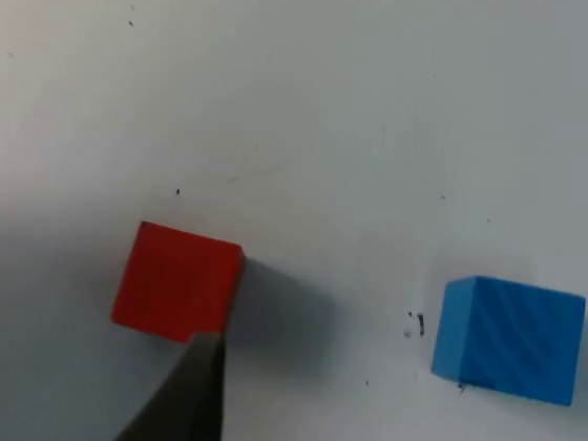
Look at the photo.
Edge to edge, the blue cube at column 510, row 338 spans 6.6 cm.
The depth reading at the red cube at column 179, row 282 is 29.4 cm.
